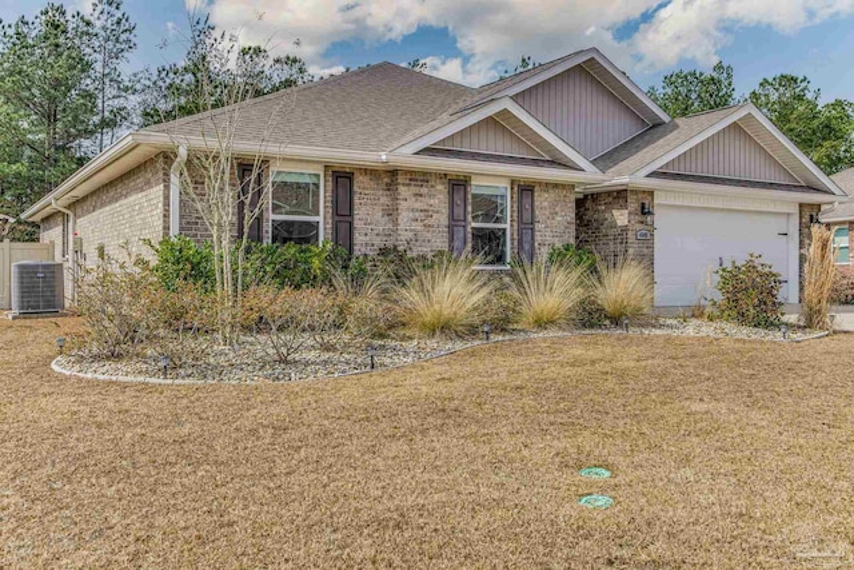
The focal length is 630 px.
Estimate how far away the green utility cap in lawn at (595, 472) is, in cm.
363.7
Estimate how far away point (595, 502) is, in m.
3.20
